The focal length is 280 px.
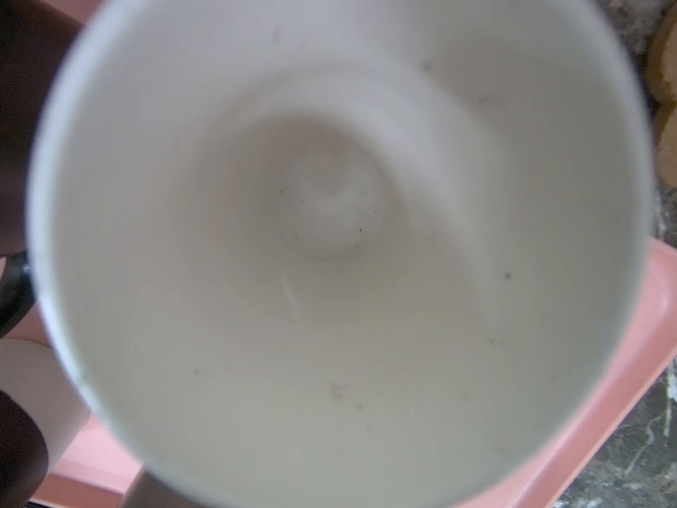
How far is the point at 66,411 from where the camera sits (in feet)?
0.471

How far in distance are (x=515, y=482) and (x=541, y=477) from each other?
0.054 ft

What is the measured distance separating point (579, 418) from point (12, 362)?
12.45 inches

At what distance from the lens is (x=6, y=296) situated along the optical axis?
0.113 m

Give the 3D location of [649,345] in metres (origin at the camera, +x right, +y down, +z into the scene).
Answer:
(0.174, 0.048, 0.167)

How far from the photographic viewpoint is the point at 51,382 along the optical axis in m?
0.140

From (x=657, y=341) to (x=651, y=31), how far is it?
14.6cm

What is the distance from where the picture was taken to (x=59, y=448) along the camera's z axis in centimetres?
13.9

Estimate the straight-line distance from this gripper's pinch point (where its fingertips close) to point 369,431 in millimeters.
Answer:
42

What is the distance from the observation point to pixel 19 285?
0.114 metres

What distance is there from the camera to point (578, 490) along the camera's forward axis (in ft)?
0.675

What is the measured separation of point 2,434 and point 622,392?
31.1cm

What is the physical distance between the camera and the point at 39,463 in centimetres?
12.7

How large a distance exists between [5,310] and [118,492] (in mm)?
139

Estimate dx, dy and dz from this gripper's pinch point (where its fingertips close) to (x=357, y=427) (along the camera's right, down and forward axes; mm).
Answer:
(7, -17, -37)

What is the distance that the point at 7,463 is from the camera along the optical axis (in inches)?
4.51

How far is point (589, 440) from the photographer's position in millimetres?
178

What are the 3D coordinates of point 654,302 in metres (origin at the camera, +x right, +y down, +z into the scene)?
(0.172, 0.024, 0.162)

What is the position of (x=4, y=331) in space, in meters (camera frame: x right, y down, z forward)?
(-0.138, 0.030, 0.112)

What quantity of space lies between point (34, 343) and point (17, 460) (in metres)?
0.054
